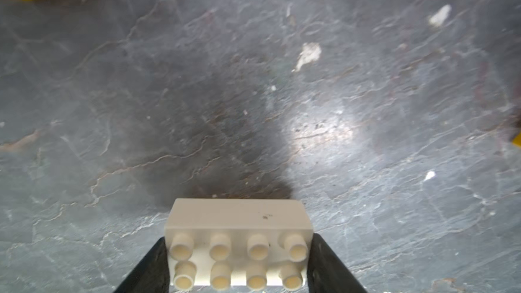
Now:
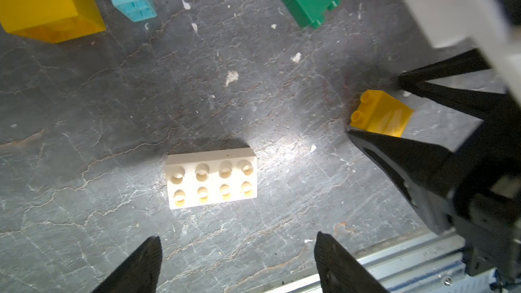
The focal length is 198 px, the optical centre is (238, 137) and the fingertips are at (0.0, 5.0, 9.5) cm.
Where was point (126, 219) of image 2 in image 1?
[148, 244]
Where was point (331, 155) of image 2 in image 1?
[459, 188]
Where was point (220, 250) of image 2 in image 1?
[265, 289]
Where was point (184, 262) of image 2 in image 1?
out of view
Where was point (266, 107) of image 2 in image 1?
[361, 108]
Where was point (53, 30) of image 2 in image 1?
out of view
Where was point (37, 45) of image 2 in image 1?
[6, 5]
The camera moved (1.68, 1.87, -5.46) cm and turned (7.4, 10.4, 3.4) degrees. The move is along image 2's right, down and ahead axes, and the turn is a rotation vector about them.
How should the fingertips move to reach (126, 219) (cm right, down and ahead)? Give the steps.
Match in image 1: (148, 244)
Lens distortion: small
Without the rotation = (148, 244) rotated by (-7.4, -10.4, -3.4) degrees = (98, 302)
Shift in y = 302 - 219 = 83 px
Pixels from centre = 302 - 137 = 165 px
Depth = (focal length × move down - pixels from centre × move ahead) / shift = (198 × 1.87 - 165 × (-5.46)) / 83 = (370.26 - (-900.9)) / 83 = 1271.16 / 83 = 15.3 cm
Right of the camera ≈ -8.7 cm
Down from the camera ≈ 6.0 cm
Offset = (right, down, depth) - fingertips = (-8.7, 6.0, 15.3) - (0.0, 5.0, 9.5) = (-8.7, 1.0, 5.8) cm
If I closed now, would that point be between the fingertips? no
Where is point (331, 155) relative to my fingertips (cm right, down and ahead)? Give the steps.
Match in image 1: (459, 188)
Lens distortion: small
Without the rotation = (459, 188) rotated by (-7.4, -10.4, -3.4) degrees = (400, 195)
Shift in x = 400 - 331 = 69 px
Pixels from centre = 400 - 238 = 162 px
Depth = (focal length × move right - pixels from centre × move ahead) / shift = (198 × 1.68 - 162 × (-5.46)) / 69 = (332.64 - (-884.52)) / 69 = 1217.16 / 69 = 17.6 cm
Right of the camera = (x - centre x) × depth / focal length = (331 - 238) × 17.6 / 198 = 8.3 cm
Down from the camera = (y - centre y) × depth / focal length = (155 - 137) × 17.6 / 198 = 1.6 cm
Offset = (right, down, depth) - fingertips = (8.3, 1.6, 17.6) - (0.0, 5.0, 9.5) = (8.3, -3.4, 8.1) cm
If I closed now, would that point be between the fingertips? no
